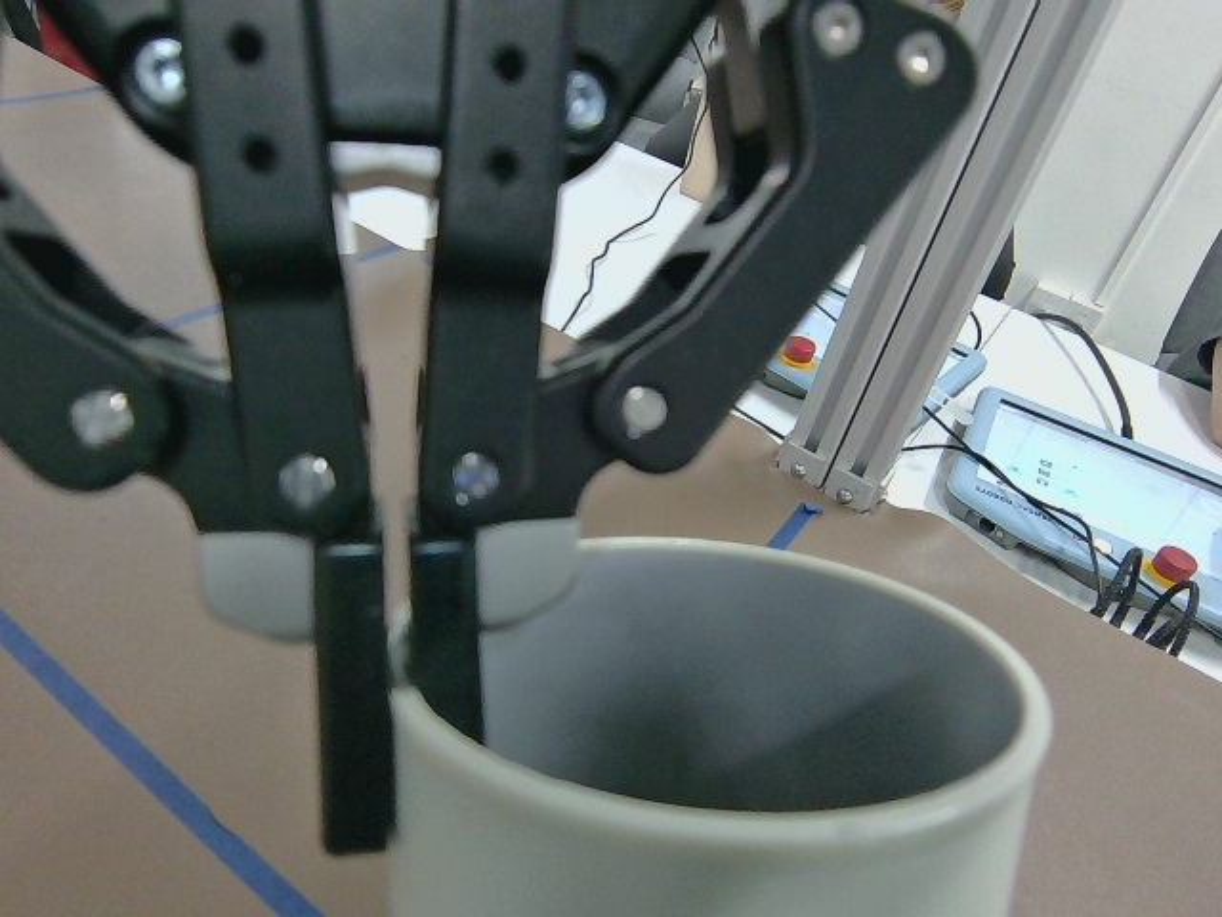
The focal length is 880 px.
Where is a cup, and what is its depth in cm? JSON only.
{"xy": [764, 841], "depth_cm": 8.7}
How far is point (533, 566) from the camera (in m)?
0.108
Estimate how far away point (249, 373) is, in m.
0.095
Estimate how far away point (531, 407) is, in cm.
10.1
